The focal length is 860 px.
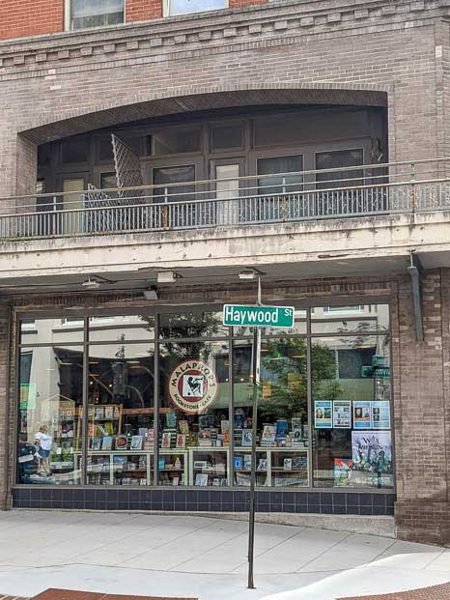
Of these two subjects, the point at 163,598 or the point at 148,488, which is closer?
the point at 163,598

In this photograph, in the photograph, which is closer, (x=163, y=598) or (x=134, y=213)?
(x=163, y=598)

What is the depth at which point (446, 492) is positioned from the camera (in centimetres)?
1306

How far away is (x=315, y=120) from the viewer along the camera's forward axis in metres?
15.9

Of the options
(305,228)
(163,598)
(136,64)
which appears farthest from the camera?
(136,64)

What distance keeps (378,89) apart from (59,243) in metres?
5.84

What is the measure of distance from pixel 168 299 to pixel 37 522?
437cm

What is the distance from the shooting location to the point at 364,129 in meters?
15.6

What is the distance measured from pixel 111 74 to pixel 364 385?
7.23 metres

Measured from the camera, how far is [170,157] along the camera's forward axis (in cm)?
1656

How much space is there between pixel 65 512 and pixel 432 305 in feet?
23.9

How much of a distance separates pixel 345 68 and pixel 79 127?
16.9 feet

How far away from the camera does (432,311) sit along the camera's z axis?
13.4 m

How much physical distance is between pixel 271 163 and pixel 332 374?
4.24m

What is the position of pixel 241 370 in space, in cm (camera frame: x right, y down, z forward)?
(29, 122, 1473)

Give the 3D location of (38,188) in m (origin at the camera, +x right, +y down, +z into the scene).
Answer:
(-3.73, -2.21, 17.22)

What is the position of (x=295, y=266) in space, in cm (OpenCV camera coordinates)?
(110, -52, 1331)

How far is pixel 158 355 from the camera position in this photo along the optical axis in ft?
49.7

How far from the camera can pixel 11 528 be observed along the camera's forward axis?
1353cm

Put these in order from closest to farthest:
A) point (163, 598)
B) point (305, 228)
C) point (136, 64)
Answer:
point (163, 598) → point (305, 228) → point (136, 64)

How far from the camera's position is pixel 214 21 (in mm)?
15187

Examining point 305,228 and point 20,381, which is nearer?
point 305,228

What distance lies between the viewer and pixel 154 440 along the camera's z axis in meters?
14.9
